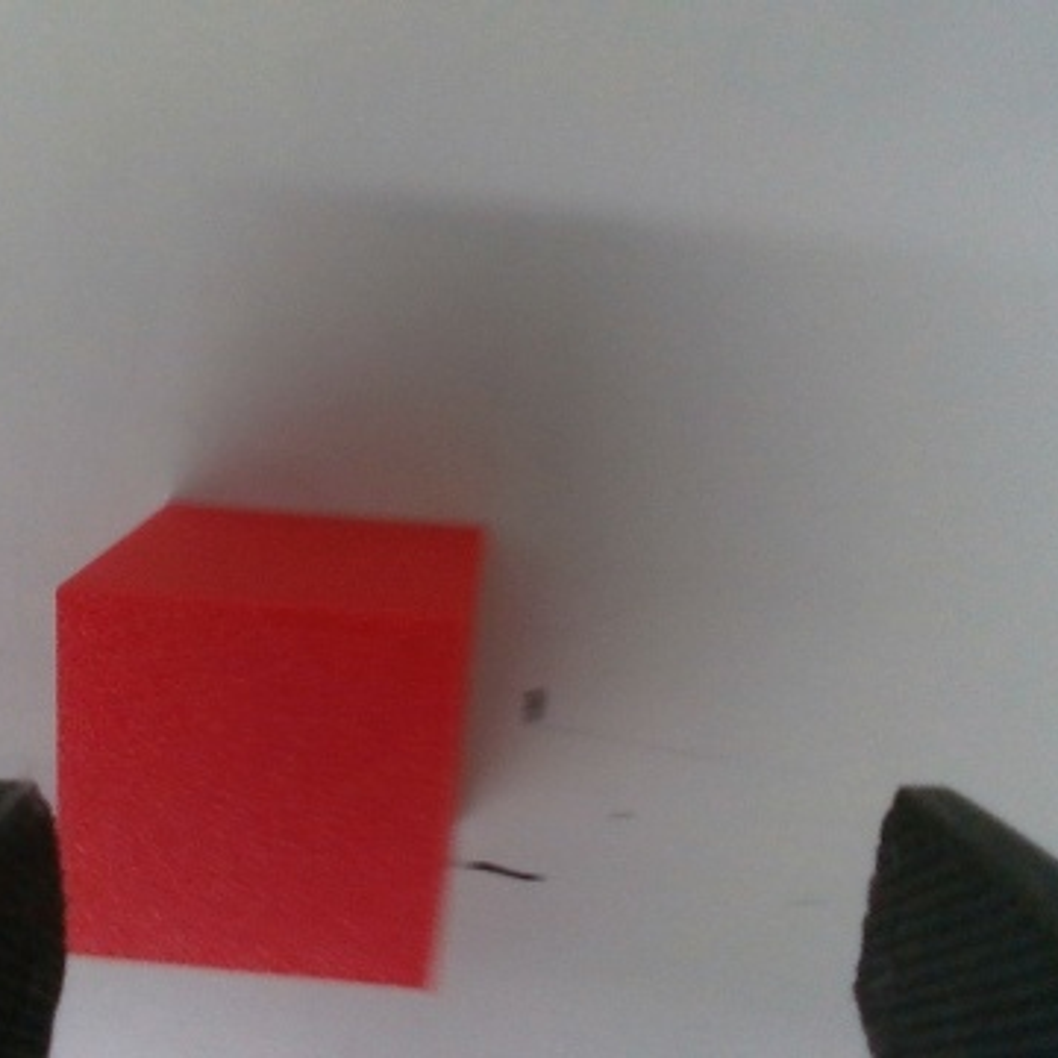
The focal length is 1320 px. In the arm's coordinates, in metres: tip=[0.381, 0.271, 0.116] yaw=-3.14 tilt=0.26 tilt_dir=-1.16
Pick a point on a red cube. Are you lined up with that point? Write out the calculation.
Red cube: at (268, 733)
Where the gripper would land: (488, 691)
Error right in the image ≈ -0.023 m
Error up in the image ≈ 0.006 m (measured in the arm's xy plane; from this camera angle, the point appears below the landing spot)
Image right, in the arm's axes = (cos(yaw), sin(yaw)) = (cos(-3.14), sin(-3.14)) = (-1.000, -0.002)
Image up, in the arm's axes = (-sin(yaw), cos(yaw)) = (0.002, -1.000)
Move = error right × image right + error up × image up = -0.023 × (-1.000, -0.002) + 0.006 × (0.002, -1.000) = (0.023, -0.006) m
Target = tip + move = (0.381, 0.271) + (0.023, -0.006) = (0.404, 0.265) m
Length of the move = √(0.023² + (-0.006)²) = 0.024 m
Lined up (within 0.02 m)? 0.024 ≥ 0.02, so no
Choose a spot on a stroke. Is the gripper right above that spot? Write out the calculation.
Stroke: at (501, 871)
Where the gripper would land: (488, 691)
Error right in the image ≈ 0.002 m
Error up in the image ≈ -0.029 m
Image right, in the arm's axes = (cos(yaw), sin(yaw)) = (cos(-3.14), sin(-3.14)) = (-1.000, -0.002)
Image up, in the arm's axes = (-sin(yaw), cos(yaw)) = (0.002, -1.000)
Move = error right × image right + error up × image up = 0.002 × (-1.000, -0.002) + (-0.029) × (0.002, -1.000) = (-0.002, 0.029) m
Target = tip + move = (0.381, 0.271) + (-0.002, 0.029) = (0.379, 0.300) m
Length of the move = √((-0.002)² + 0.029²) = 0.029 m
Lined up (within 0.02 m)? 0.029 ≥ 0.02, so no
